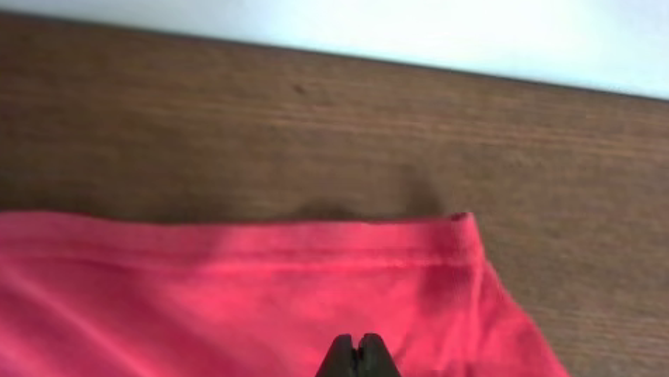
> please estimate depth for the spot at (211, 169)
About 16.4 cm.
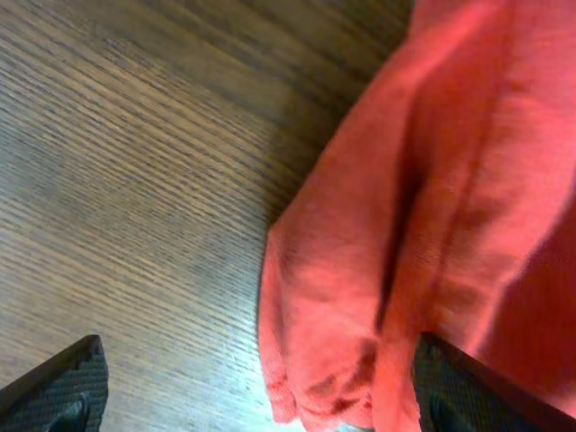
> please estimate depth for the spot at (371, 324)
About 10.9 cm.
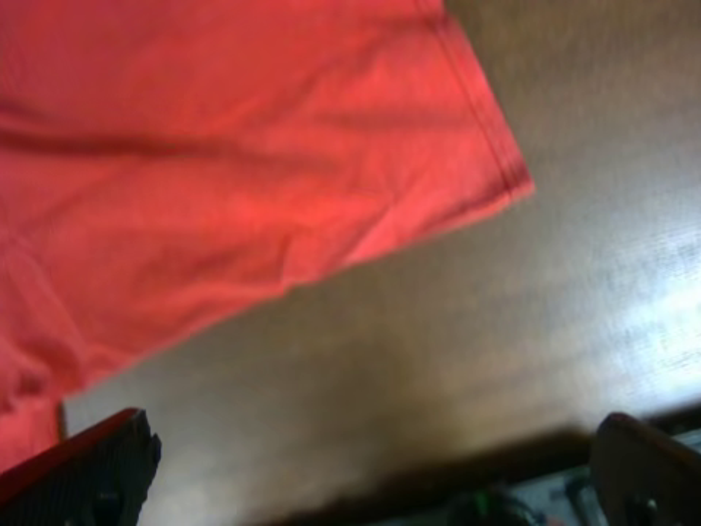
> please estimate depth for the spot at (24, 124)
About 33.2 cm.
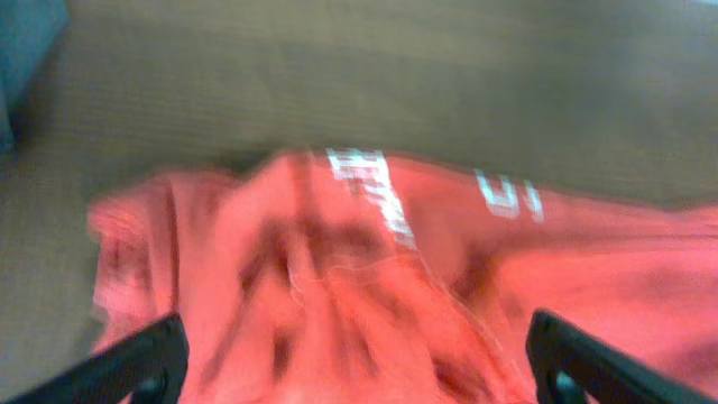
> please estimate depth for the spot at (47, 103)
About 22.5 cm.
